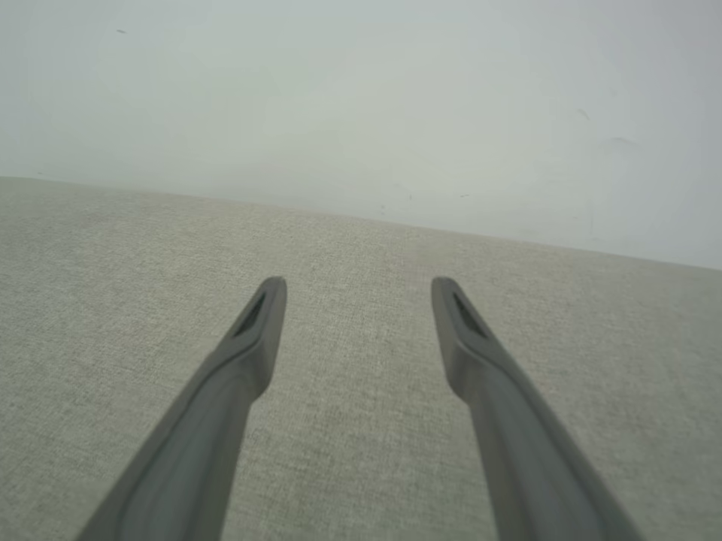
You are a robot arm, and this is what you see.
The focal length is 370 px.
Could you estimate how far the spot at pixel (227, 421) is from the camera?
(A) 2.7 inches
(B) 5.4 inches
A
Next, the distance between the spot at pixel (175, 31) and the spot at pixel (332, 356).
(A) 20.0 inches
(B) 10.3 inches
A
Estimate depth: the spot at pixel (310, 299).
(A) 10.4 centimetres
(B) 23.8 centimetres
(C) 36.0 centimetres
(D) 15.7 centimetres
B
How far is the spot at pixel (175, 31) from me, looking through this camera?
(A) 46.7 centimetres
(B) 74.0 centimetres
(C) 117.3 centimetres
A
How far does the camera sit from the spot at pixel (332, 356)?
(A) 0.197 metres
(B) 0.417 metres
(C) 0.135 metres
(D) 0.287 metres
A
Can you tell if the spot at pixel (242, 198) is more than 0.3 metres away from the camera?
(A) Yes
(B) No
A
